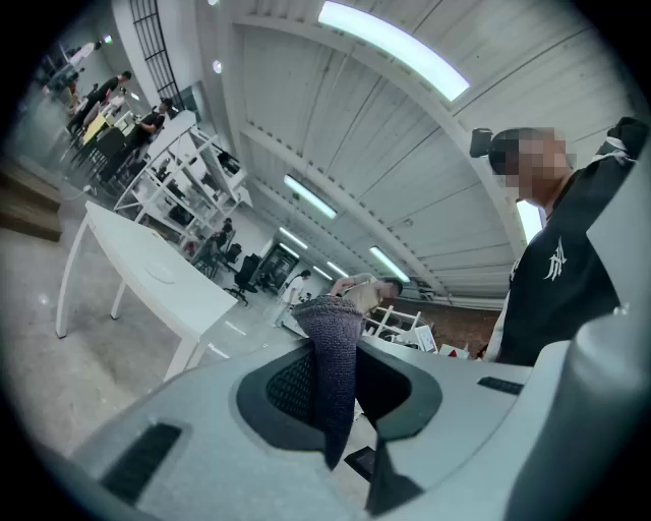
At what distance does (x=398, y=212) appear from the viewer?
2.525 meters

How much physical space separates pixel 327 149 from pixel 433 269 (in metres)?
3.405

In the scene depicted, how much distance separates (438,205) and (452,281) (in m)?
2.281

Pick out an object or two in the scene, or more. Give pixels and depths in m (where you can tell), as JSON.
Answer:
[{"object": "cloth", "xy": [333, 365]}, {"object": "table", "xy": [193, 300], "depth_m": 0.545}]

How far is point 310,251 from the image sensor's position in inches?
229.84

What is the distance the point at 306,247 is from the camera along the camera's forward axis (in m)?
5.738

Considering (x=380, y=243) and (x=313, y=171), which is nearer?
(x=313, y=171)

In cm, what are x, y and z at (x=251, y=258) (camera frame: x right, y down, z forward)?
(-210.3, -3.2, 386.7)

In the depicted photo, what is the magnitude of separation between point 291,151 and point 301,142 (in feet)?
1.185

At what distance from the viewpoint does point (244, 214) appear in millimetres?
5611

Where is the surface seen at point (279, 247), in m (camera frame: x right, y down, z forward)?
(-2.005, -0.490, 5.880)

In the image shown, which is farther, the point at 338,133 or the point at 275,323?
the point at 275,323

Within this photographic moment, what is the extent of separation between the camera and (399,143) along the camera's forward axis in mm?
1520

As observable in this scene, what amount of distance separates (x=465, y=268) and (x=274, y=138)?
182.11 inches

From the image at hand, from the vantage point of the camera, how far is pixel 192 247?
3.136 m

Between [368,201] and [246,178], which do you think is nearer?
[368,201]

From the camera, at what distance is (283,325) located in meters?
4.036

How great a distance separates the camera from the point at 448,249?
2.491m
